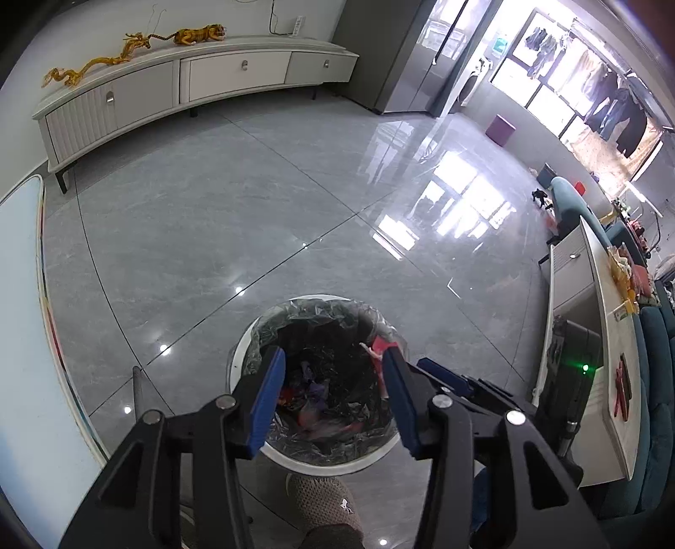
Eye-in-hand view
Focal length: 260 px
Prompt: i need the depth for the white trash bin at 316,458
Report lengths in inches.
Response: 10.3 in

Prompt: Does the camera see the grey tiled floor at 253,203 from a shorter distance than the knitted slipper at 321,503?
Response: No

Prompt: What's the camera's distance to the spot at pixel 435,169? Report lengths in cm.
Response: 132.3 cm

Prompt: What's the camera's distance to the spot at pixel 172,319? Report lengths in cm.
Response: 53.3 cm

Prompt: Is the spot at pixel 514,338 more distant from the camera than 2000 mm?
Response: No

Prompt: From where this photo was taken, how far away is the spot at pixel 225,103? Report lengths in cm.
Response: 111.1 cm

